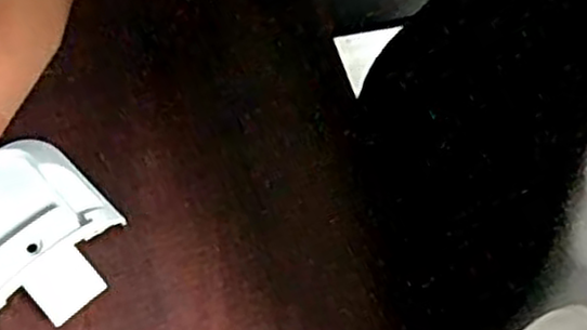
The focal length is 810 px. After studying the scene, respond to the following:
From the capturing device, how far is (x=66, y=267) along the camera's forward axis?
0.303m

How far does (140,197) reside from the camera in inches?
13.33

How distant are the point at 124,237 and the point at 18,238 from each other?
4.2 centimetres

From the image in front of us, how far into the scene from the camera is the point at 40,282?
0.978ft

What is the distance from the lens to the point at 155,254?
329 millimetres

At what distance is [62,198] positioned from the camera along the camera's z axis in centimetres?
32.3

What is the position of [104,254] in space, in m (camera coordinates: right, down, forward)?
(-0.076, 0.036, 0.323)

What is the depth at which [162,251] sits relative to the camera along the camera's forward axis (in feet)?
1.087

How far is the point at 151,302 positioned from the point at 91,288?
0.027m

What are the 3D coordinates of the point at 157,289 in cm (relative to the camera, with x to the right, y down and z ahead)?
(-5.4, 5.0, 32.2)

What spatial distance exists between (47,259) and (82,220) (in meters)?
0.024

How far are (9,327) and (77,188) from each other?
0.199 ft

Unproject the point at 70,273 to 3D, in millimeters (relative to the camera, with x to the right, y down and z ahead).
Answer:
(-84, 41, 303)

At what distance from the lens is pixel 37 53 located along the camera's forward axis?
254mm

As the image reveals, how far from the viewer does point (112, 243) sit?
32.6cm

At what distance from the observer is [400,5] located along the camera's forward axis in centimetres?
56.5

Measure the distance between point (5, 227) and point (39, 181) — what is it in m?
0.023
